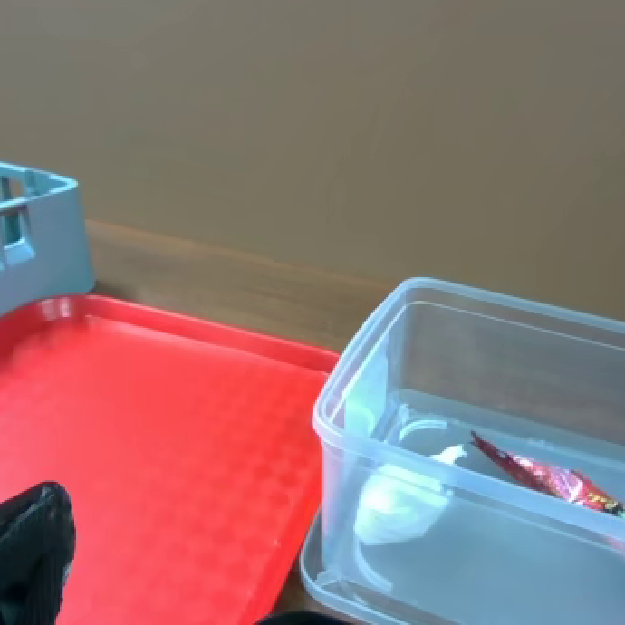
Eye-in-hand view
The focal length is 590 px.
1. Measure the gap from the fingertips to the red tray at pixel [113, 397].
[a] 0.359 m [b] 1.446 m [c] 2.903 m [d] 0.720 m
a
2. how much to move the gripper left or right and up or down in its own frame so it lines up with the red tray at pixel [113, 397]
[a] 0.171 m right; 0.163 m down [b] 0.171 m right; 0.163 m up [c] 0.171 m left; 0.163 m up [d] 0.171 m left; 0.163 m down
d
